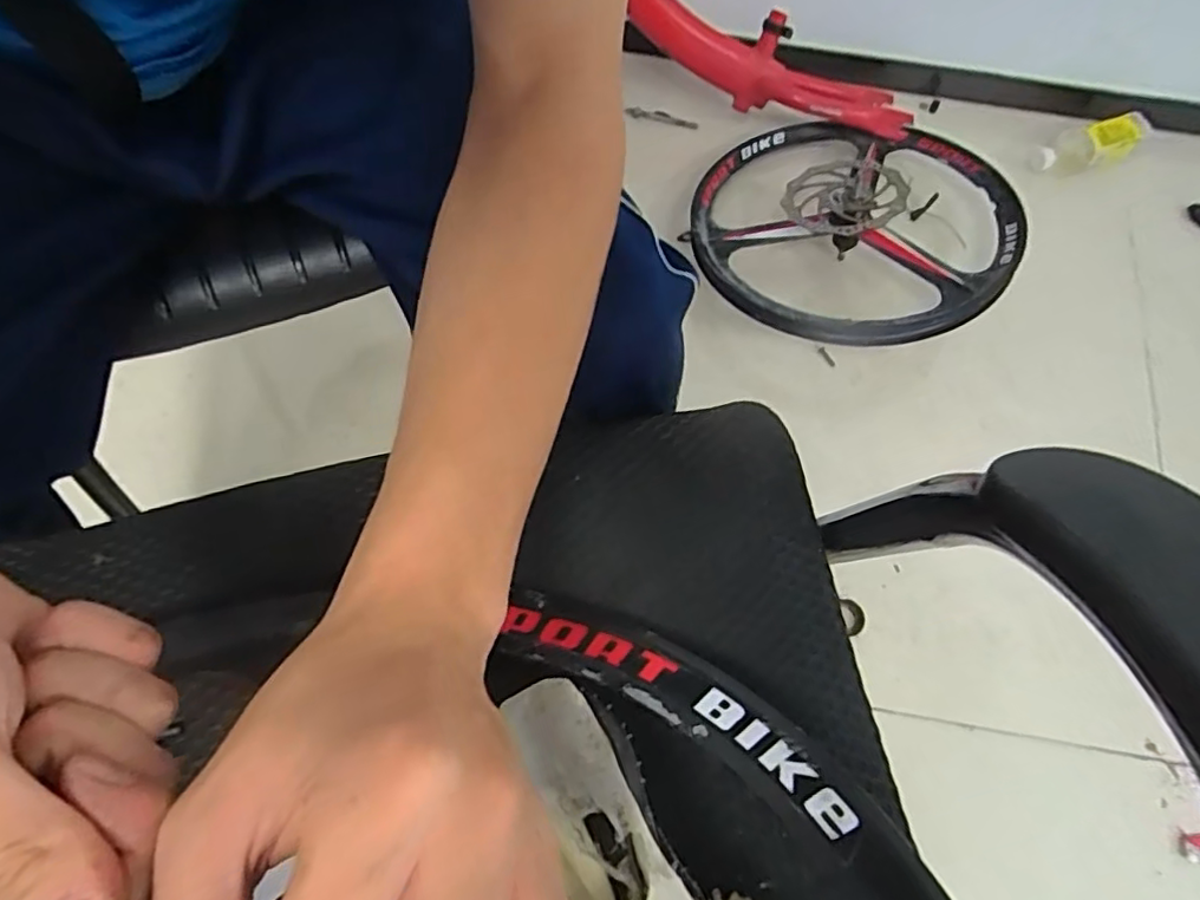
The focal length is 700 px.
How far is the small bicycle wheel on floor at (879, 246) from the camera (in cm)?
91.9
